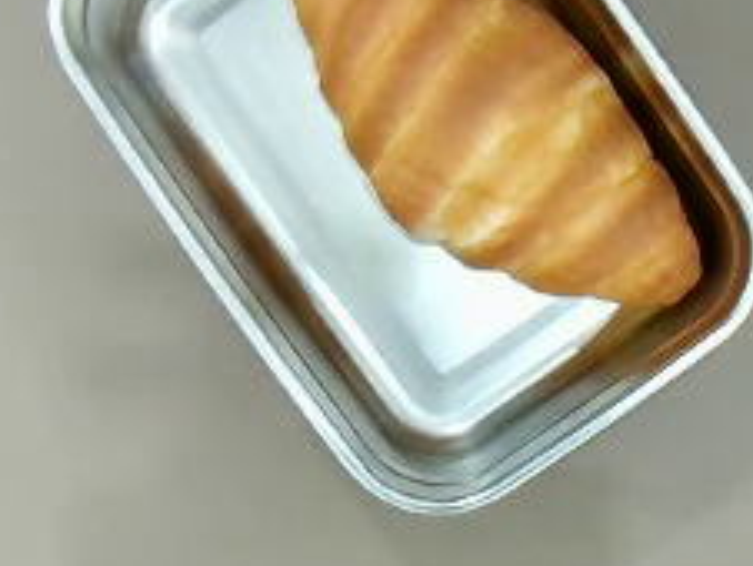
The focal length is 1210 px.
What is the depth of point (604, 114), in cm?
31.3
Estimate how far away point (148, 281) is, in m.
0.357
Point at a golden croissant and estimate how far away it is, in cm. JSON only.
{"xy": [484, 121], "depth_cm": 31.0}
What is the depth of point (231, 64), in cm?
34.8
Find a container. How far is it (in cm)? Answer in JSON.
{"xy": [444, 381], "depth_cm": 36.5}
